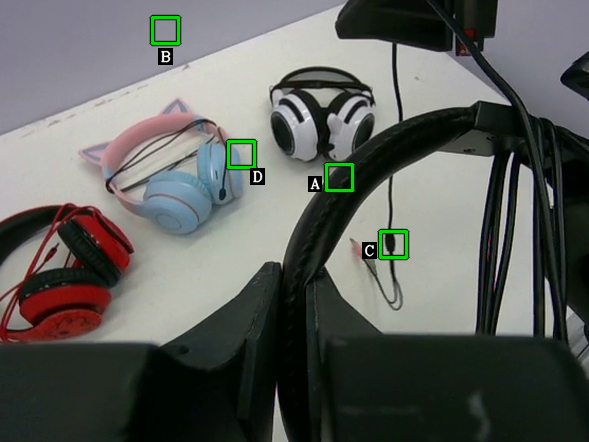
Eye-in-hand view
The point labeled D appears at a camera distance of 63.4 cm.
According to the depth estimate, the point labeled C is 56.7 cm from the camera.
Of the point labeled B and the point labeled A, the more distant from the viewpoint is the point labeled B.
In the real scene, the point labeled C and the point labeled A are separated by 46.4 cm, point to point.
